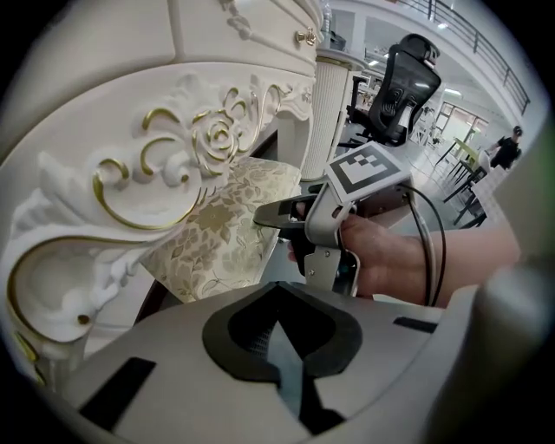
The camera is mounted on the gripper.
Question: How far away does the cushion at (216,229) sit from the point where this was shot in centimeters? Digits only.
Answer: 18.6

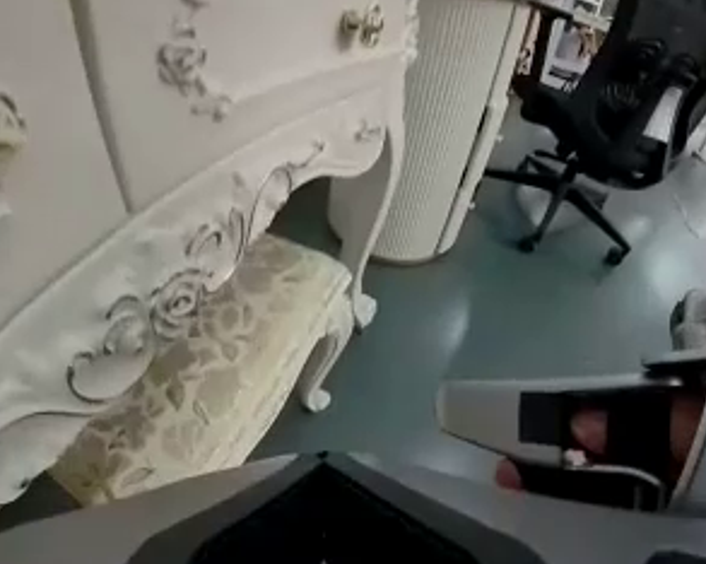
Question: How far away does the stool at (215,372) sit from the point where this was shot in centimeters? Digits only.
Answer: 29.0

